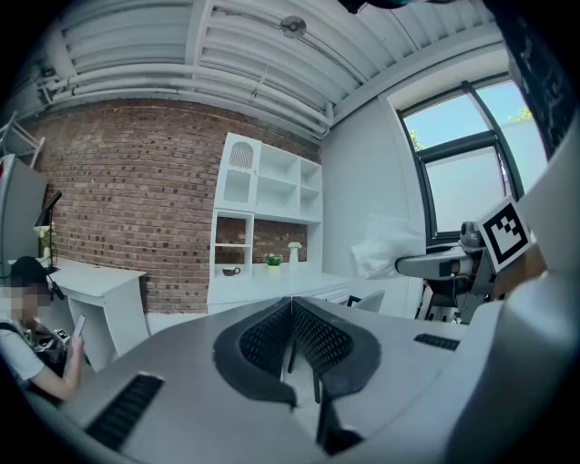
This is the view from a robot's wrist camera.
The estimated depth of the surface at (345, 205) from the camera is 1455 mm.
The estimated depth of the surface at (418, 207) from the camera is 843 mm.
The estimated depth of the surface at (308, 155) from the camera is 1734 mm.
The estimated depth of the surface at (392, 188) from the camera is 1022 mm.
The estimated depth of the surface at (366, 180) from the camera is 1241 mm.
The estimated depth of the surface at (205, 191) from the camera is 1101 mm.
